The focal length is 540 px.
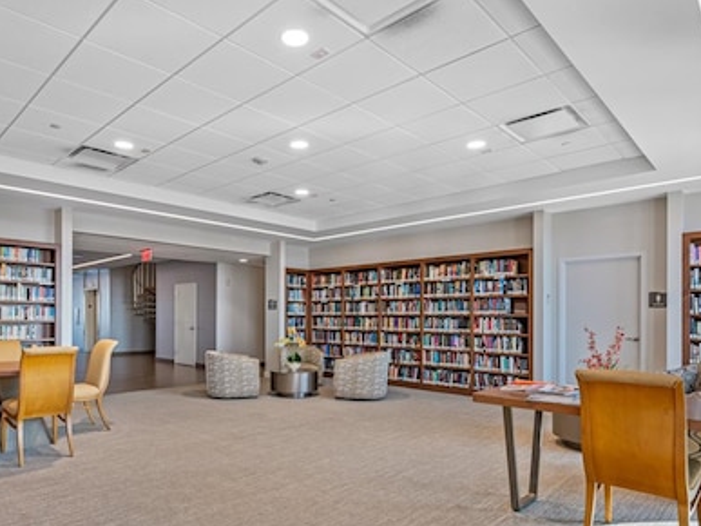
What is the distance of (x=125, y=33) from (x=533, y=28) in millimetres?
2296

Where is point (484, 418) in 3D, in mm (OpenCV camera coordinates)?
(1513, 1790, 6174)

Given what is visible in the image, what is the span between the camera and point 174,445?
4653 millimetres

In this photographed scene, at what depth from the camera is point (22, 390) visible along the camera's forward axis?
3.95 m

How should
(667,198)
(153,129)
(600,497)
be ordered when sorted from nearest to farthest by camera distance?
(600,497), (153,129), (667,198)

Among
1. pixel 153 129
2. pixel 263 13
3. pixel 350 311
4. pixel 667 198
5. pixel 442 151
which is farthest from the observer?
pixel 350 311

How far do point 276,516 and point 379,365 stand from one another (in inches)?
174

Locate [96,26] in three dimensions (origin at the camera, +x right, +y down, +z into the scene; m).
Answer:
(-1.42, -1.31, 2.99)

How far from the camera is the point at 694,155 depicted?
5.18m

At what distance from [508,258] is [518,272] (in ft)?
0.97

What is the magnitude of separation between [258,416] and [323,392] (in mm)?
2132

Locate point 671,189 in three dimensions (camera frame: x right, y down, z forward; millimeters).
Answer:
(3513, -778, 6403)

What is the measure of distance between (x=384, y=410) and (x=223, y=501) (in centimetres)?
355

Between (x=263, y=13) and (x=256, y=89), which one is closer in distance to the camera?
(x=263, y=13)

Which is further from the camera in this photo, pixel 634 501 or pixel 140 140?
pixel 140 140

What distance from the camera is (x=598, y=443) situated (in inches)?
107

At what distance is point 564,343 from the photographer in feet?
24.8

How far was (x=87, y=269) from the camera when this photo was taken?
14.8 m

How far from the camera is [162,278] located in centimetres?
1333

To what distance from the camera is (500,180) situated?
6490 mm

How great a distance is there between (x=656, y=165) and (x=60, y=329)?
6969 millimetres

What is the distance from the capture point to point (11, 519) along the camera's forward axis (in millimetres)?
2851

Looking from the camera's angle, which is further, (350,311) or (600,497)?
(350,311)
